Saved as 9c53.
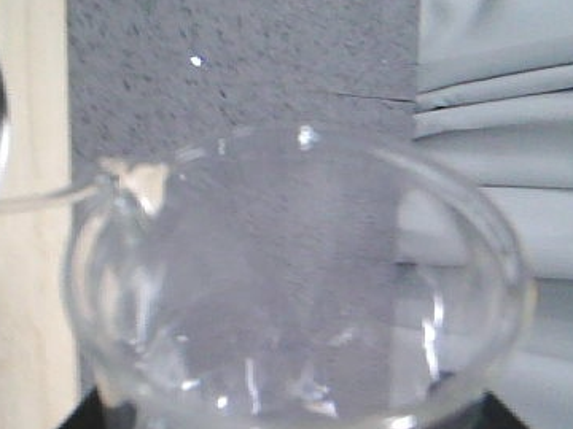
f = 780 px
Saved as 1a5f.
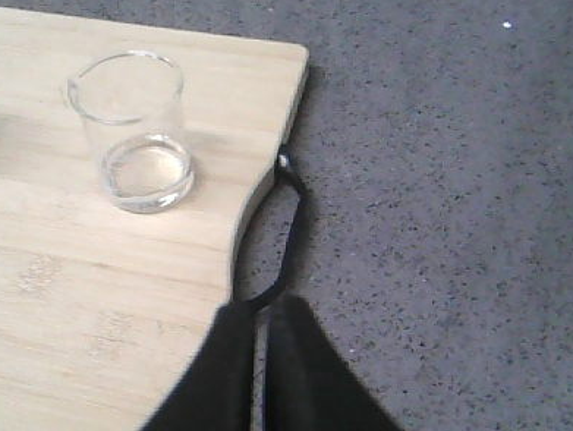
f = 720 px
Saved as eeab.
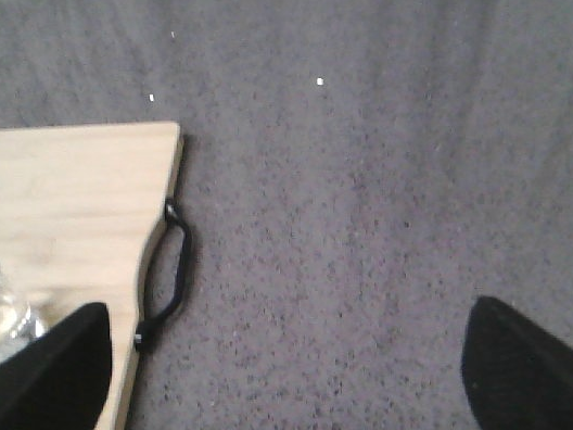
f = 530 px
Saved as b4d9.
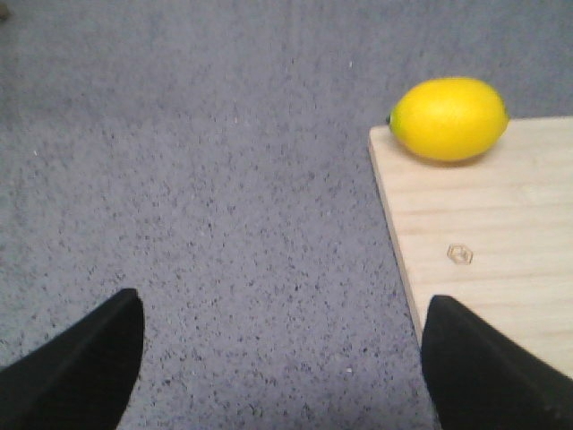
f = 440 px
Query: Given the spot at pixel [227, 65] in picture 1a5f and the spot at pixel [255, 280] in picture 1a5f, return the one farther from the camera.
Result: That would be the spot at pixel [227, 65] in picture 1a5f.
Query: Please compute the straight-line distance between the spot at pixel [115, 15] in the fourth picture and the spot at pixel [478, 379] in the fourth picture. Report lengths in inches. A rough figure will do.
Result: I get 23 inches.
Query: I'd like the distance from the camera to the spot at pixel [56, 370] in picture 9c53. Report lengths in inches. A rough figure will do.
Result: Estimated at 12 inches.
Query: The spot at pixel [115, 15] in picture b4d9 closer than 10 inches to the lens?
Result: No
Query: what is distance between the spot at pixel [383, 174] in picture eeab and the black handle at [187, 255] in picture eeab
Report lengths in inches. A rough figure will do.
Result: I'd say 6 inches.
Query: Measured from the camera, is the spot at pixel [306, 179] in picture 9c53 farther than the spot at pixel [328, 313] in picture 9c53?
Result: Yes
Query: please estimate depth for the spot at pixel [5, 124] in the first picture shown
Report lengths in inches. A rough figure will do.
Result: 5 inches from the camera.
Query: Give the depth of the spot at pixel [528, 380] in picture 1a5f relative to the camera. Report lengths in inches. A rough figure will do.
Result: Looks like 12 inches.
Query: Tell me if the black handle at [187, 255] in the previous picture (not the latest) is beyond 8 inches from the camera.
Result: Yes
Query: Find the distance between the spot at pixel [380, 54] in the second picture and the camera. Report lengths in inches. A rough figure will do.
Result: Its depth is about 17 inches.
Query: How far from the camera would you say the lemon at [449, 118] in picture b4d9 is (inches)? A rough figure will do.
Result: Roughly 13 inches.
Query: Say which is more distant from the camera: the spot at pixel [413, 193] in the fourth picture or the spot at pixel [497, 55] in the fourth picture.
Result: the spot at pixel [497, 55] in the fourth picture
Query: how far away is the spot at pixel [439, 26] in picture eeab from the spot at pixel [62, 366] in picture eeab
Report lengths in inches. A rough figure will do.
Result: That's roughly 20 inches.
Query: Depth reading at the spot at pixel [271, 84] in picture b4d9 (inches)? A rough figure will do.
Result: Estimated at 18 inches.
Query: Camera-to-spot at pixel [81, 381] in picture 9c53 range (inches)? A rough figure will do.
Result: The depth is 12 inches.
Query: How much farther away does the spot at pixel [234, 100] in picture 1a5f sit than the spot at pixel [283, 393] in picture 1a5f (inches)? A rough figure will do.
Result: 12 inches farther.
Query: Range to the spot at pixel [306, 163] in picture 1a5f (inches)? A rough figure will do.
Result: The depth is 15 inches.
